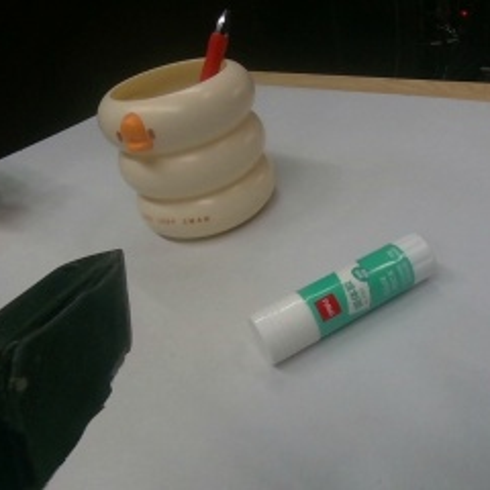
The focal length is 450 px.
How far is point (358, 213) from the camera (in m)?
0.30
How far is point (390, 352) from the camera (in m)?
0.20
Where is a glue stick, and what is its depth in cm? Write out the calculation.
Pixel: (341, 297)
Edge pixels: (260, 342), (430, 247)
Span in the image = √((430 − 260)² + (342 − 247)²) = 195 px
Physical span ≈ 9.7 cm
Depth = focal length × physical span ÷ span in the image = 450 × 9.7 ÷ 195 = 22.4 cm
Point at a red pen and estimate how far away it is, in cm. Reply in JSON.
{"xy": [213, 52], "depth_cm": 29.4}
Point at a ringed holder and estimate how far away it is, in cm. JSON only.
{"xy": [192, 162], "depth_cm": 27.0}
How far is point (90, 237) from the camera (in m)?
0.34
